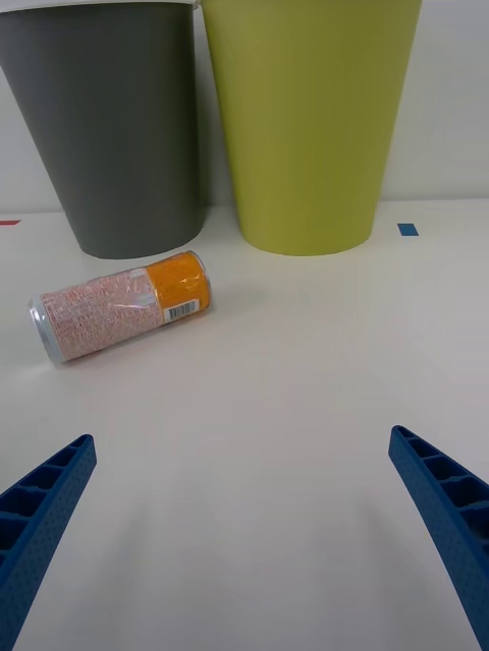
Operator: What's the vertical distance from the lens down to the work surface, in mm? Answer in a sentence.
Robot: The lens's height over the work surface is 194 mm.
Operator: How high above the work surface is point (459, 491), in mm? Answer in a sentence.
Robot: Relative to the work surface, the height of point (459, 491) is 83 mm.
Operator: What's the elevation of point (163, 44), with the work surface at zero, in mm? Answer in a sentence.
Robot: Point (163, 44) is 198 mm above the work surface.
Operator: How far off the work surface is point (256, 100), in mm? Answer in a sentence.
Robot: Measured up from the work surface, point (256, 100) is at 152 mm.
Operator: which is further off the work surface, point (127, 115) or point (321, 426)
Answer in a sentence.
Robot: The one that's higher is point (127, 115).
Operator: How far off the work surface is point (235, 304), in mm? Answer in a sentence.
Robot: Relative to the work surface, the height of point (235, 304) is 0 mm.
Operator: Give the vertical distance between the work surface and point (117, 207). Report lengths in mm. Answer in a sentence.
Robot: Measured up from the work surface, point (117, 207) is at 61 mm.
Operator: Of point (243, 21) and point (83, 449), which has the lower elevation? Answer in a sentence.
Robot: The one that's lower is point (83, 449).
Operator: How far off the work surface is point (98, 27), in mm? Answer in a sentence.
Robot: Relative to the work surface, the height of point (98, 27) is 212 mm.
